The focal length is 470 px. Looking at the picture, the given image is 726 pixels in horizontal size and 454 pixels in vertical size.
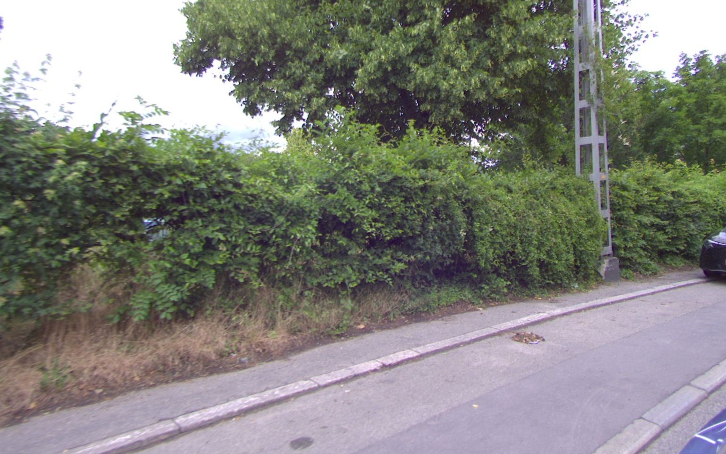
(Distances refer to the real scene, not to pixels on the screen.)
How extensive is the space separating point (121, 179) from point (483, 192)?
188 inches

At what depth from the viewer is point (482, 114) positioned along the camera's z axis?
35.5 feet

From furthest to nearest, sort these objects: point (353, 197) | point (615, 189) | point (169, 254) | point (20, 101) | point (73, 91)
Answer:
point (615, 189)
point (353, 197)
point (169, 254)
point (73, 91)
point (20, 101)

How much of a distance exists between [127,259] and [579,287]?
6951mm

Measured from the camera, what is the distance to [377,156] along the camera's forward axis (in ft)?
18.6

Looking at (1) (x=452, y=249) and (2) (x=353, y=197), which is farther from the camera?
(1) (x=452, y=249)

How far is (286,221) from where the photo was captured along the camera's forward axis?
194 inches

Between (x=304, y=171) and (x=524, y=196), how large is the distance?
357cm

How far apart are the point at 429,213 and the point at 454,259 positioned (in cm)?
77

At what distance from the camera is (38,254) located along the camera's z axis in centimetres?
326

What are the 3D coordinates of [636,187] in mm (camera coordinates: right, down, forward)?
(5561, -772, 9915)

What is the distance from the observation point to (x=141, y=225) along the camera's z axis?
3947 millimetres

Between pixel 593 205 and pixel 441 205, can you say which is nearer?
pixel 441 205

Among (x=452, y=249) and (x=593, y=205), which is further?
(x=593, y=205)

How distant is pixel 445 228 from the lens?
6227 millimetres

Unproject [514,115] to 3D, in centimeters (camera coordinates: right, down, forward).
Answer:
(390, -279, 1229)

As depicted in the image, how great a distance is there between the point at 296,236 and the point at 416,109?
6163 mm

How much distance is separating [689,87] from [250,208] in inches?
1056

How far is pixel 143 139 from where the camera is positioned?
182 inches

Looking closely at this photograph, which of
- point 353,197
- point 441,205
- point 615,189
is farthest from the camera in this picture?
point 615,189

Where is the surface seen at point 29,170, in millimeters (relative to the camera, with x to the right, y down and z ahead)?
(-2383, -388, 3198)

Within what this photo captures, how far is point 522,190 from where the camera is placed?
7350 mm

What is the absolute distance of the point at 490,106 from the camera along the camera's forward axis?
35.5ft
